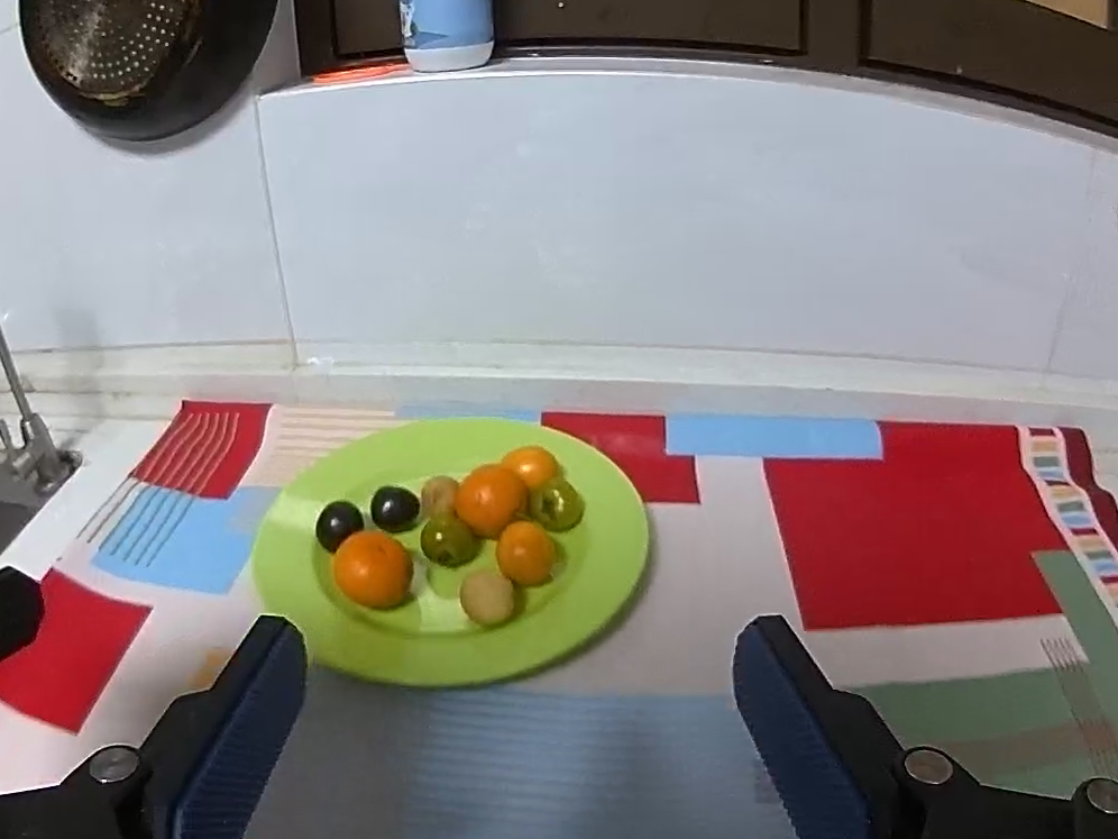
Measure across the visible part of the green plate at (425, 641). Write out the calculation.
Real size ≈ 21.4 cm
Edges: (252, 557), (647, 547)
Size in pixels = sqrt((647 - 252)^2 + (557 - 547)^2) = 395 px
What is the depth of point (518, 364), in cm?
48.1
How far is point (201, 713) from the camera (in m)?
0.083
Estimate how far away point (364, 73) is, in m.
0.413
